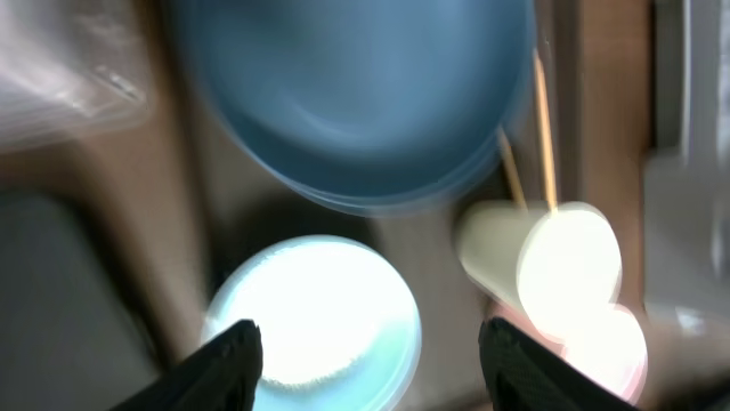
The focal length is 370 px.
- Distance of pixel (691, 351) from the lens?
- 16.6 in
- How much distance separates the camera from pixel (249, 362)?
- 3.4 in
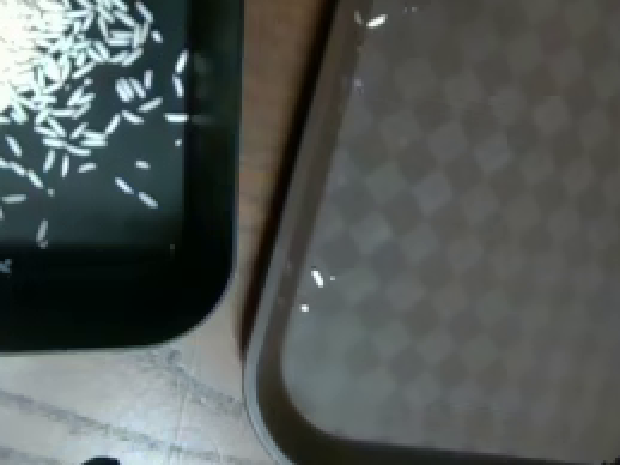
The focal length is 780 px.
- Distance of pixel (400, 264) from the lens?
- 10.6 in
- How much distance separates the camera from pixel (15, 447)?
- 10.0 in
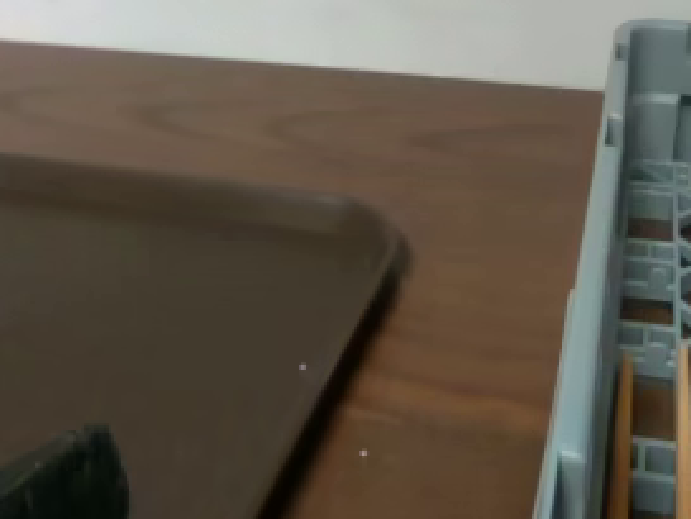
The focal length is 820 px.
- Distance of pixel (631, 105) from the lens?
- 16.9 in
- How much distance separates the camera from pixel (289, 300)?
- 16.1 in
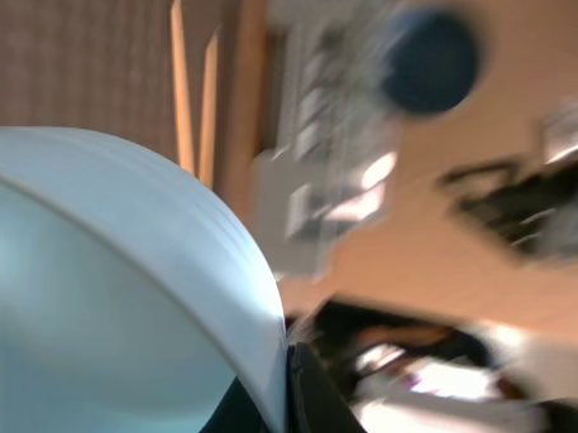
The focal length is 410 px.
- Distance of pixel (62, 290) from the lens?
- 4.4 in
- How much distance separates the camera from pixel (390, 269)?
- 40.1 in
